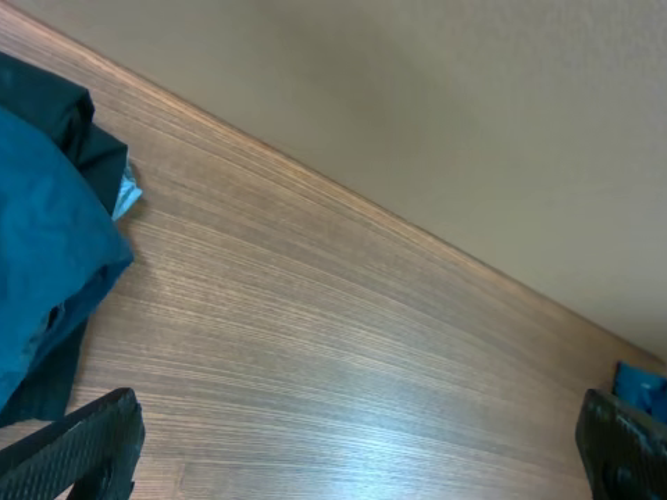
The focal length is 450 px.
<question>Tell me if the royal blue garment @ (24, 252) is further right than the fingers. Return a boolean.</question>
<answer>false</answer>
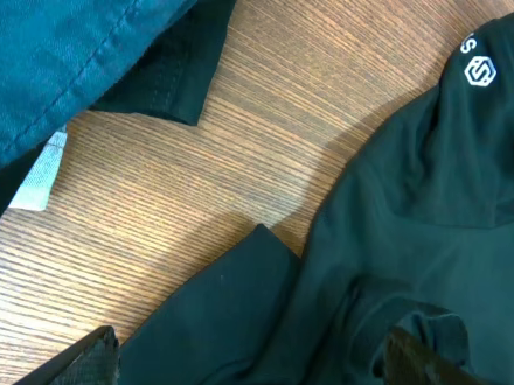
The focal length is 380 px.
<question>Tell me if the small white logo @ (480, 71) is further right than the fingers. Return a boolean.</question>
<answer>true</answer>
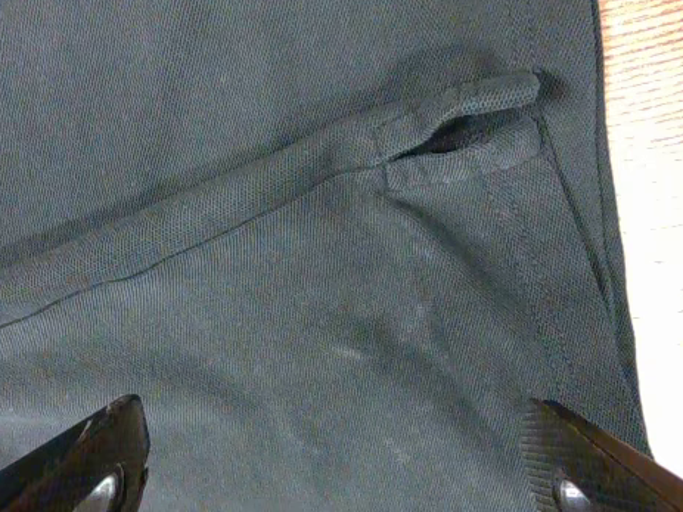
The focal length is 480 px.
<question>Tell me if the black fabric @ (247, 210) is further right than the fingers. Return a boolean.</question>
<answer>false</answer>
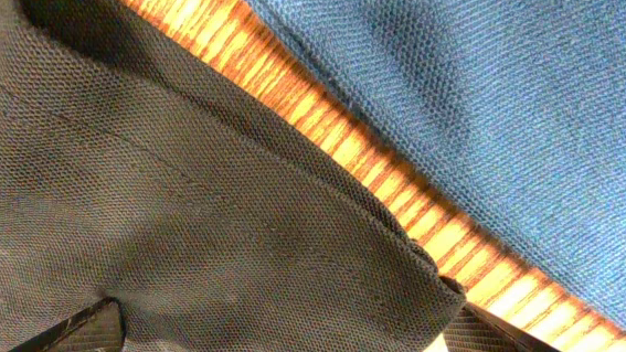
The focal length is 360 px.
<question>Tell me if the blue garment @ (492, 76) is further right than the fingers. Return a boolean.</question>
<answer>true</answer>
